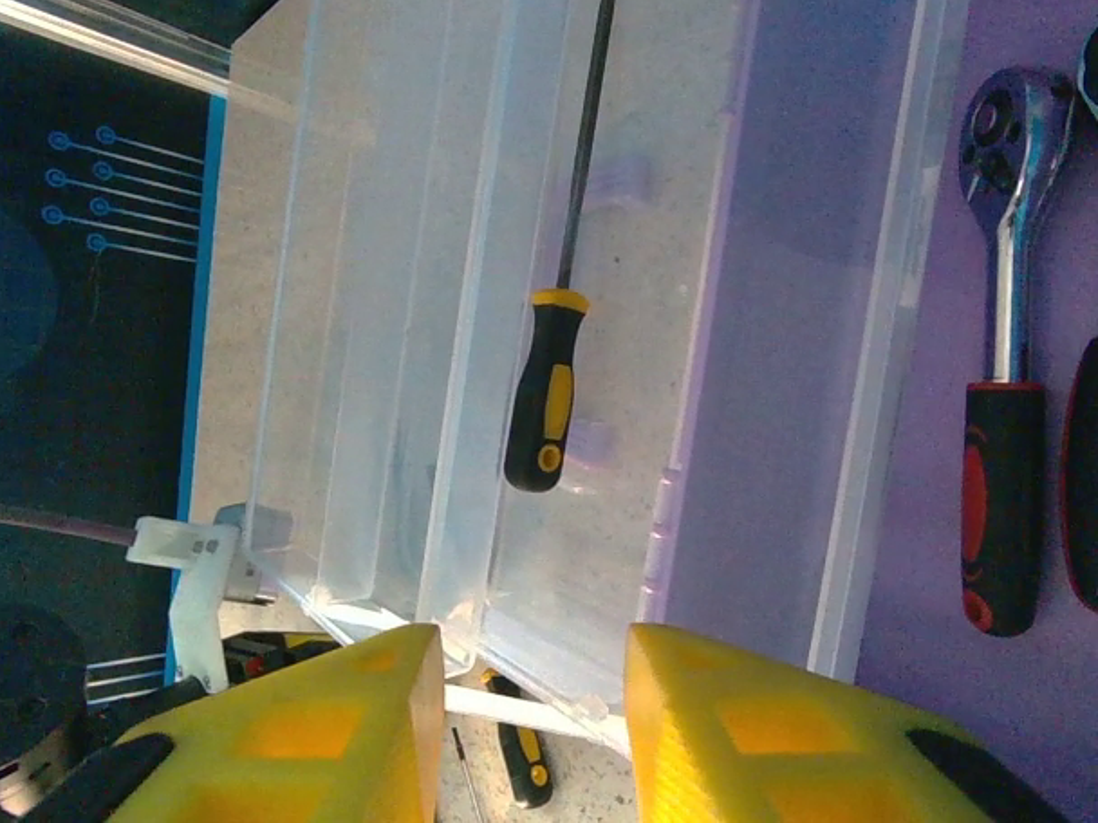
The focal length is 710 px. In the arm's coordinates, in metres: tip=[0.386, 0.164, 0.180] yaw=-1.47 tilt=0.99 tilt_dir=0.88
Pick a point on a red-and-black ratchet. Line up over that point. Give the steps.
Red-and-black ratchet: at (1004, 480)
Going straight down, the gripper lands at: (947, 579)
Error right in the image ≈ 0.022 m
Error up in the image ≈ 0.027 m
Image right, in the arm's axes = (cos(yaw), sin(yaw)) = (cos(-1.47), sin(-1.47)) = (0.101, -0.995)
Image up, in the arm's axes = (-sin(yaw), cos(yaw)) = (0.995, 0.101)
Move = error right * image right + error up * image up = 0.022 * (0.101, -0.995) + 0.027 * (0.995, 0.101) = (0.029, -0.019) m
Goal = tip + move = (0.386, 0.164) + (0.029, -0.019) = (0.415, 0.145) m
Distance to move = sqrt(0.029^2 + (-0.019)^2) = 0.035 m
Lined up before moving (within 0.02 m)? 0.035 >= 0.02, so no
